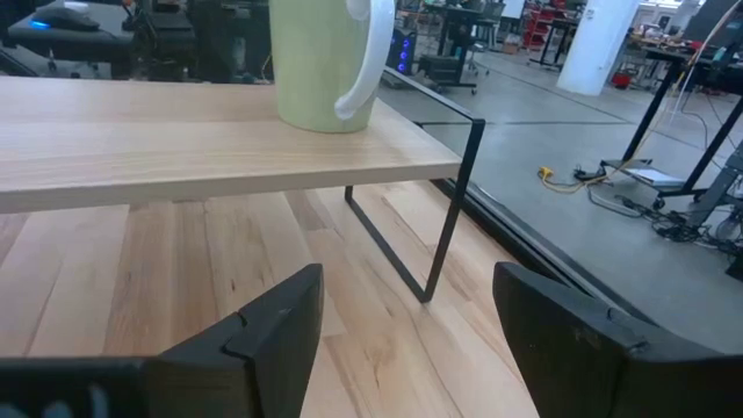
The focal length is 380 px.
Question: Determine where the white mug lies with respect to the gripper's fingertips, reporting x, y, z in inches with camera axes x right, y down, z forward.
Answer: (-1.7, -4.7, 5.9)

